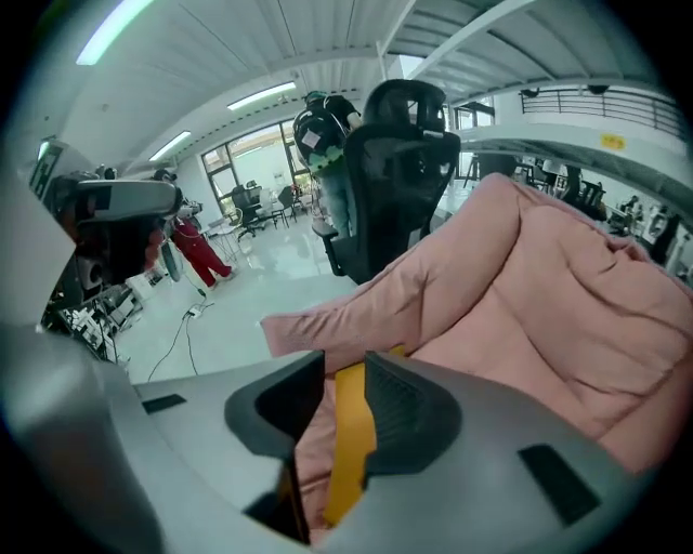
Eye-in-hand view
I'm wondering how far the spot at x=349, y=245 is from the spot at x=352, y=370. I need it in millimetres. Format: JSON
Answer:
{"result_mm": 721}
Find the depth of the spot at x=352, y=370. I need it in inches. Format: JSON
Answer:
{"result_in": 14.0}
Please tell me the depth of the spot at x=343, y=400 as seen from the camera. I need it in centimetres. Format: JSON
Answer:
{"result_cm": 30.6}
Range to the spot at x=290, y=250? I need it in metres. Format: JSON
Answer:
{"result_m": 2.417}
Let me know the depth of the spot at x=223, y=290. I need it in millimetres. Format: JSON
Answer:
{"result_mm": 1830}
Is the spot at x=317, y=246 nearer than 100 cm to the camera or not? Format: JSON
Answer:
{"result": false}
